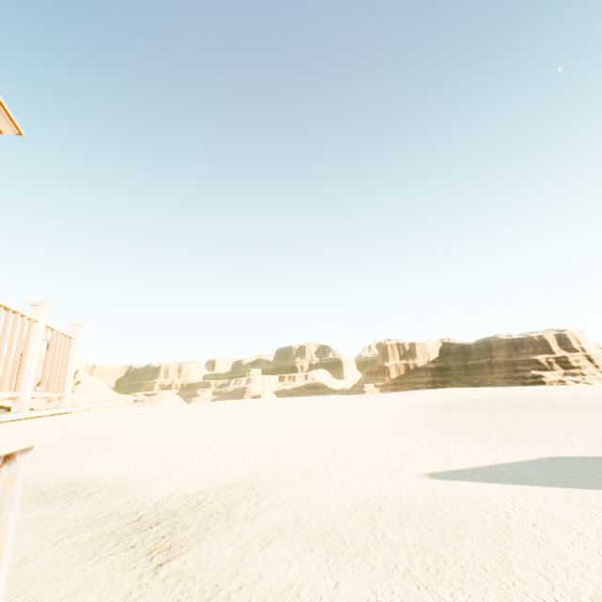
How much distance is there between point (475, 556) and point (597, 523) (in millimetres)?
3597

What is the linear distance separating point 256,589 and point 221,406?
7600 centimetres

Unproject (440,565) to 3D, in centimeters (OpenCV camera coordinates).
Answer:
(272, 516, 587)

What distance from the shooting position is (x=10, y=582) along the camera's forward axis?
6.21 meters

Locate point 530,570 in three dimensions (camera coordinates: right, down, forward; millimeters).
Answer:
(4230, 4977, 5559)

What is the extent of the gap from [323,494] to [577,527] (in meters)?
6.60

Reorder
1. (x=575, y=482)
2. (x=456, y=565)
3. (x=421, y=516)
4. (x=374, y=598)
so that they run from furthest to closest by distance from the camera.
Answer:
(x=575, y=482) > (x=421, y=516) > (x=456, y=565) > (x=374, y=598)

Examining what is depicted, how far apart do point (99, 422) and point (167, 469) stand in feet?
144

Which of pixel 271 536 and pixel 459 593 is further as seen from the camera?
pixel 271 536

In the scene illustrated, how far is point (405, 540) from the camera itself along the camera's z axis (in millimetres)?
6879

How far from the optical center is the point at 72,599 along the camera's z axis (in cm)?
555

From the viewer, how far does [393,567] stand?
5902 millimetres

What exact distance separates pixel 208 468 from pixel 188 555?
826cm

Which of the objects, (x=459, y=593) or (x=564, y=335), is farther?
(x=564, y=335)

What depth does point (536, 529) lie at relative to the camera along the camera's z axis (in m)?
7.01

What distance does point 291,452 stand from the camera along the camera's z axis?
16906mm

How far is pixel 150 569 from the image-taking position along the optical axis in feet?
20.9

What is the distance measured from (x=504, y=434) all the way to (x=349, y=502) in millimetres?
14396

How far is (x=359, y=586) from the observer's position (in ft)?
17.8

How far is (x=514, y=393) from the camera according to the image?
182ft

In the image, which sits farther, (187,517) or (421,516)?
(187,517)

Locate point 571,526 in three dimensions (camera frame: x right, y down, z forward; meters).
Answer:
(6.32, 5.27, 7.04)

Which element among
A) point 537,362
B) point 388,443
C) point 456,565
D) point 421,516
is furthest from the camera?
point 537,362
